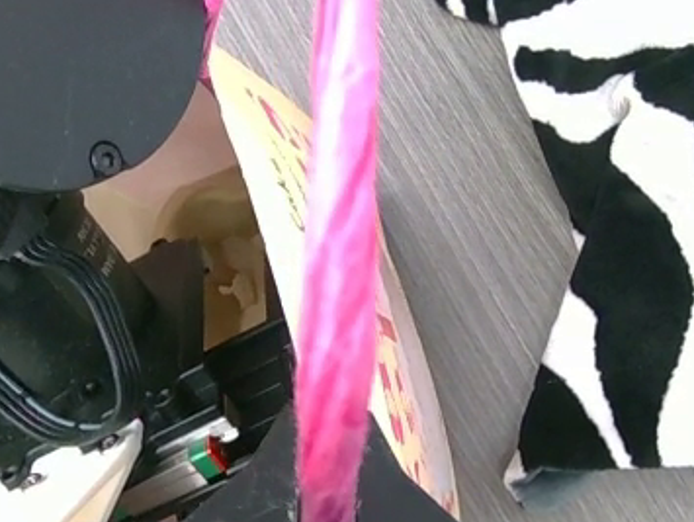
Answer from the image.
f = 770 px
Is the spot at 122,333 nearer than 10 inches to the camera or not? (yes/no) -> Yes
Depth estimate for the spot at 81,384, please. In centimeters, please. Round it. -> About 17 centimeters
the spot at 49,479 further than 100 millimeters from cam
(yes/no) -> Yes
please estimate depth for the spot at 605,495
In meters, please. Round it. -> About 0.37 meters
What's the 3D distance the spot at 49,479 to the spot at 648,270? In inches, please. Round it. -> About 10 inches
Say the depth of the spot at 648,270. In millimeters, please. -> About 336 millimeters
